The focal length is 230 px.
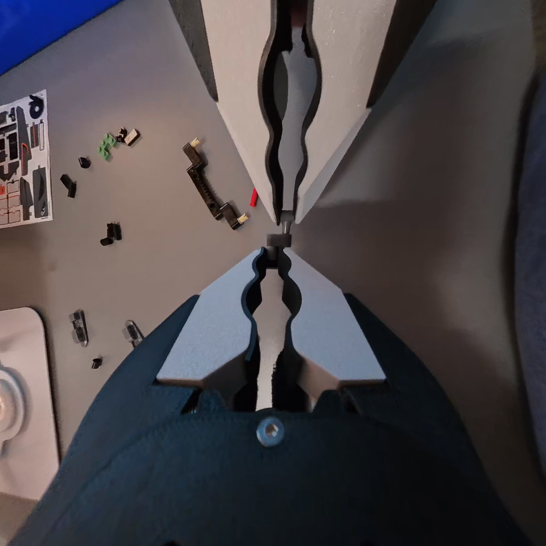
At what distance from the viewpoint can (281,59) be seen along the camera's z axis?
0.365ft

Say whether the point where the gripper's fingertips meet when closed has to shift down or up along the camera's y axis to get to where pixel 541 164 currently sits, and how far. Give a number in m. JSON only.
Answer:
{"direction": "up", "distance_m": 0.040}

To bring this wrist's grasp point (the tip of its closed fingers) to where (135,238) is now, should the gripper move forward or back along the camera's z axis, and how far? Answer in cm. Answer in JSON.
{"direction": "forward", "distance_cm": 7.7}

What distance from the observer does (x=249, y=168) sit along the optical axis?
11.7 cm

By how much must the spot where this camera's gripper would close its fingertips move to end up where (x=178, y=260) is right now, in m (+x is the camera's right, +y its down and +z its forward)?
(-0.089, 0.004, 0.063)

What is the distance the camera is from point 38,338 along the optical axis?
0.267 m

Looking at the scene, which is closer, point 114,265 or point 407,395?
point 407,395

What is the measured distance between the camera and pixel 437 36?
0.153 metres

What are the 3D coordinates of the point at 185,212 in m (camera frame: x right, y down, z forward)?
(-0.081, -0.056, 0.212)

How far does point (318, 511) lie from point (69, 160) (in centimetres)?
35.6

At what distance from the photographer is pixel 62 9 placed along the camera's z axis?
22.7 cm

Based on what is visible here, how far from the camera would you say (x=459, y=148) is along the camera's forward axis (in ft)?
0.493

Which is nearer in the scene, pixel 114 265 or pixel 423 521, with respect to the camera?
pixel 423 521

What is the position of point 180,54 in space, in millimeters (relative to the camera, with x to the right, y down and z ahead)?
(-86, -202, 211)

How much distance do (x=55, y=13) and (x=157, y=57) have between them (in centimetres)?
12.2

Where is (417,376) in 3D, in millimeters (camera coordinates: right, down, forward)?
(40, 29, 64)

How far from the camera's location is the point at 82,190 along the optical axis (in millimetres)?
248

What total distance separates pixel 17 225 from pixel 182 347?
361 mm

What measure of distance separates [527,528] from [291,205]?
0.259m

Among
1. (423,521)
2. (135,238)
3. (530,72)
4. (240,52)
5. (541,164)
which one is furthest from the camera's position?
(135,238)

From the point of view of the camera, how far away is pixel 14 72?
27.8cm

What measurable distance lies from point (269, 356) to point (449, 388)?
0.415 feet

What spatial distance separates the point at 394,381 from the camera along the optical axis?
63 mm

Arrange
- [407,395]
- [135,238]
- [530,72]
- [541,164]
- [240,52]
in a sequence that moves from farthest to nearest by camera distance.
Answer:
[135,238]
[530,72]
[541,164]
[240,52]
[407,395]

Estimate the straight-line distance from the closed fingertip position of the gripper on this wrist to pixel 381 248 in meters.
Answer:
0.079

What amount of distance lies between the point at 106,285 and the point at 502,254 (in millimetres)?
335

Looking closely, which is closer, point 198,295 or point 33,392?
point 198,295
